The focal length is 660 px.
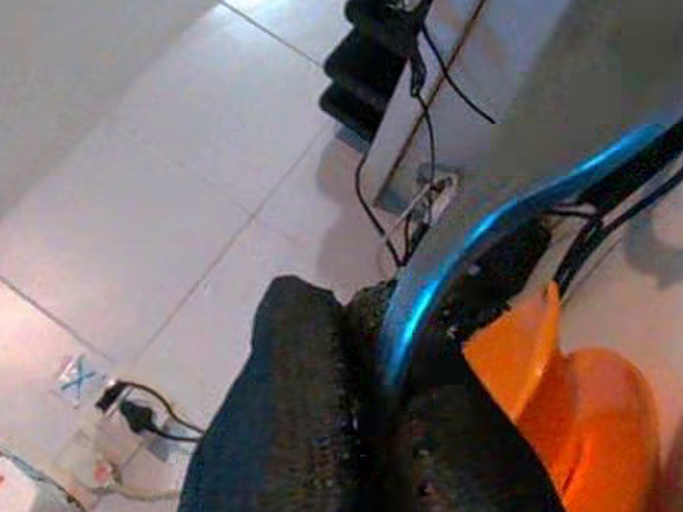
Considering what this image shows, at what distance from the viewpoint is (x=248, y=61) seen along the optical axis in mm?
1022

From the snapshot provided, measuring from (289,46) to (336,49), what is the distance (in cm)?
22.5

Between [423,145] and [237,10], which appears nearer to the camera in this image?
[423,145]

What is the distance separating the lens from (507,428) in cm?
6.6

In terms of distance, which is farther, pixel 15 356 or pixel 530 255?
pixel 15 356

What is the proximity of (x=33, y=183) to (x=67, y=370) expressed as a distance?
0.912 feet

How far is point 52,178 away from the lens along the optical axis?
919 millimetres

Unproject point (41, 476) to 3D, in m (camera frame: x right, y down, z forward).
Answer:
(-0.365, 0.269, 0.774)

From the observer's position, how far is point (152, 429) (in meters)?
0.793

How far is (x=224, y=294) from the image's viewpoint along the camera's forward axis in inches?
35.70

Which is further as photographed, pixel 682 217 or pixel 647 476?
pixel 682 217

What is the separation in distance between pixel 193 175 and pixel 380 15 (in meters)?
0.370

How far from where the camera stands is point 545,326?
1.051 ft

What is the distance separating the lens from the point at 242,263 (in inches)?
36.35

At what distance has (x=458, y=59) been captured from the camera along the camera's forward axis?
643 mm

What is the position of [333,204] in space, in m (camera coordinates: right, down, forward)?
(-0.012, -0.077, 0.970)

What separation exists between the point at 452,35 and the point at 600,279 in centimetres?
26.6
